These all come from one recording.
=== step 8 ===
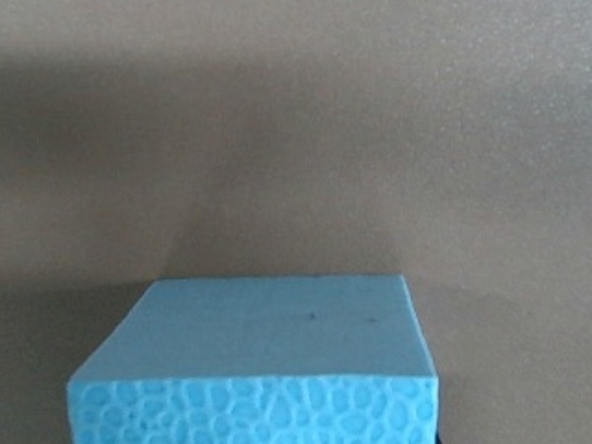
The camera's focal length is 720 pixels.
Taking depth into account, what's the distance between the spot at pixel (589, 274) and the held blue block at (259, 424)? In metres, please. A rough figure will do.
0.09

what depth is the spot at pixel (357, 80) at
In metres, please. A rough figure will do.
0.16

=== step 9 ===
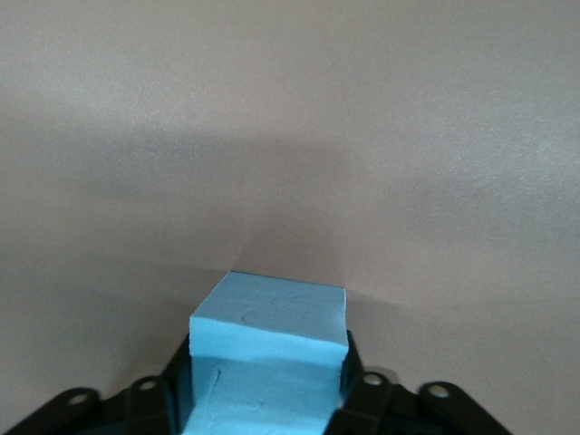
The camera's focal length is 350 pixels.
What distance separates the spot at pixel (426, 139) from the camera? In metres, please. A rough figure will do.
0.16

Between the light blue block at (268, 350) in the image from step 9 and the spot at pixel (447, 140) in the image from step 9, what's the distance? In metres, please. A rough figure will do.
0.12

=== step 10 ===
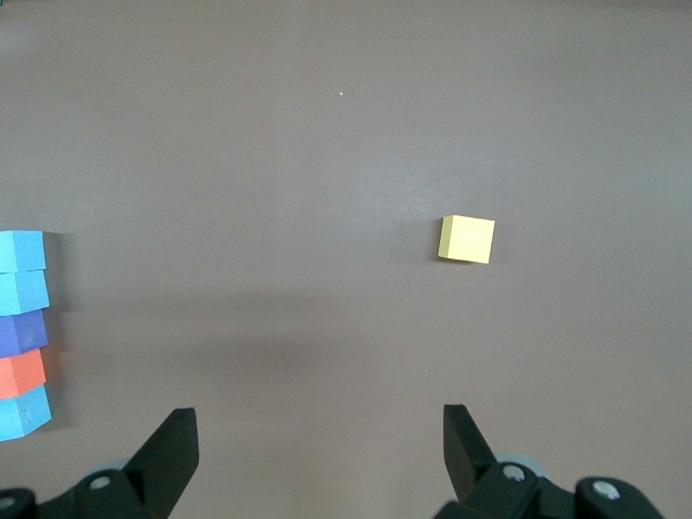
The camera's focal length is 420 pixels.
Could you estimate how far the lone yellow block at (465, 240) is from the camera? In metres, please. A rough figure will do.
0.59

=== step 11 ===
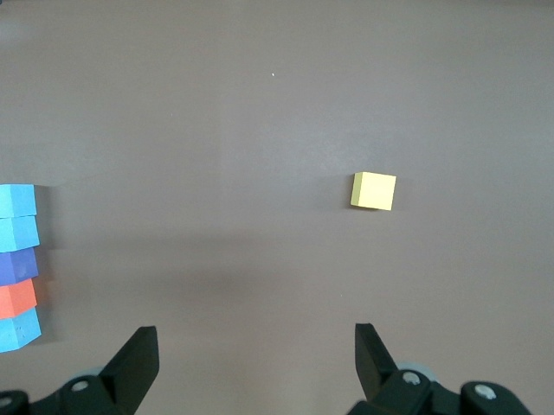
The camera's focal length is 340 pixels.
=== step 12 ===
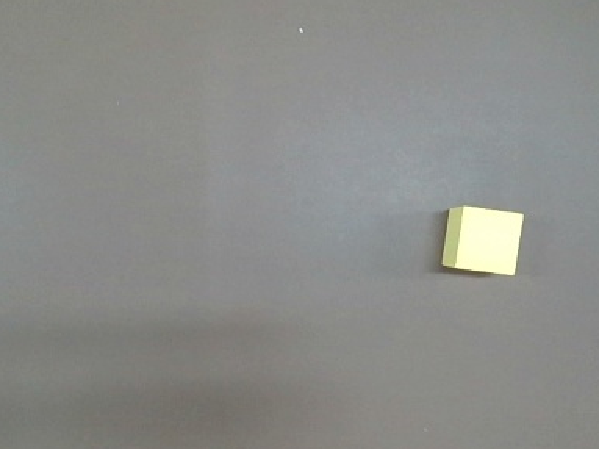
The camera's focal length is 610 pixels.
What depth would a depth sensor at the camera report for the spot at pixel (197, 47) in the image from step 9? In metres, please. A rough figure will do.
0.17

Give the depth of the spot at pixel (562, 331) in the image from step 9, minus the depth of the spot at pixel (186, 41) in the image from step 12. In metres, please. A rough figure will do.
-0.48

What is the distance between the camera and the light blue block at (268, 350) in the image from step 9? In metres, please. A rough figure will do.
0.13

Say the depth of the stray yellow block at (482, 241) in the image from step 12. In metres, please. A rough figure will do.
0.59

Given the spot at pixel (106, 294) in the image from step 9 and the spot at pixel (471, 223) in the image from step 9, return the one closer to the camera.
spot at pixel (471, 223) in the image from step 9

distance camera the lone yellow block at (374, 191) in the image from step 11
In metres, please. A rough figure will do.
0.59

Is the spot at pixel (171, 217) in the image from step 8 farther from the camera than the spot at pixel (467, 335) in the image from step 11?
Nope

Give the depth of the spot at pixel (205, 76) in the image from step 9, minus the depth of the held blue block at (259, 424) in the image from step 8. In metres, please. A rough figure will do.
0.06

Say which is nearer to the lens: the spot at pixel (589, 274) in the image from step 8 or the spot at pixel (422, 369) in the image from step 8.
spot at pixel (422, 369) in the image from step 8

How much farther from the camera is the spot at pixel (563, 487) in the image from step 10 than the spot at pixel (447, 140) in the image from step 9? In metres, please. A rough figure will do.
0.53

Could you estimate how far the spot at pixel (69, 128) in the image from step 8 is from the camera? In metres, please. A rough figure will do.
0.17

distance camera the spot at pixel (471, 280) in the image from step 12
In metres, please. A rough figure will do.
0.65

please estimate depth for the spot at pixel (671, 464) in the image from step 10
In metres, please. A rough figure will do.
0.69

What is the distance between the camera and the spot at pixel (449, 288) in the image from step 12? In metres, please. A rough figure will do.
0.65

